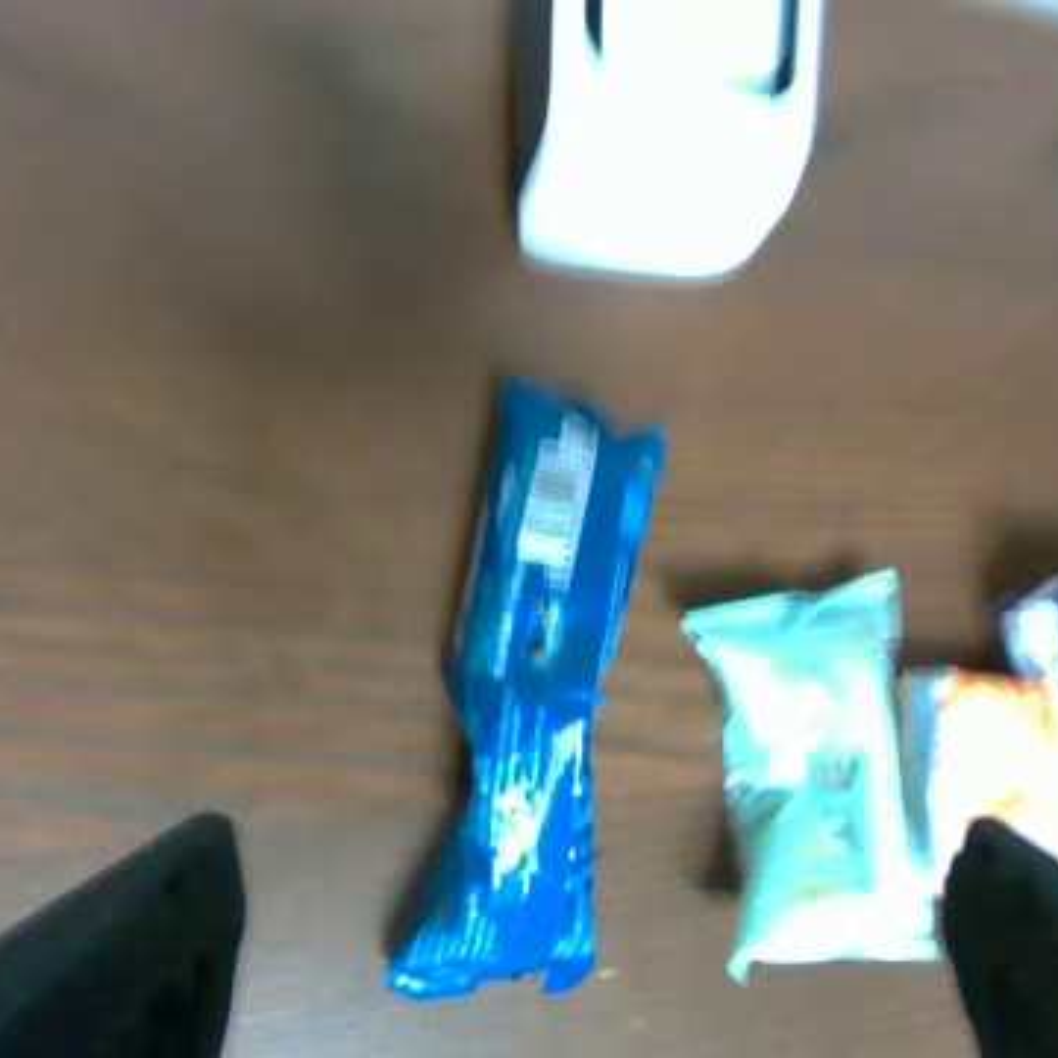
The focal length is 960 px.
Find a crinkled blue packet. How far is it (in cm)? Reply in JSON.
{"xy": [506, 921], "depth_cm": 24.8}
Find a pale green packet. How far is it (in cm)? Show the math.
Location: (794, 648)
Edge pixels: (788, 595), (833, 959)
Span in pixels = √((833 - 788)² + (959 - 595)²) = 367 px
Real span ≈ 11.0 cm
Depth = focal length × real span / span in pixels = 960 × 11.0 / 367 = 28.8 cm
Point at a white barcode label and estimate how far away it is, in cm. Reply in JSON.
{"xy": [565, 454], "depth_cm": 28.5}
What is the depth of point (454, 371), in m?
0.307
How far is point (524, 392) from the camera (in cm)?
30.1
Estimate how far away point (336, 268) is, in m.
0.299
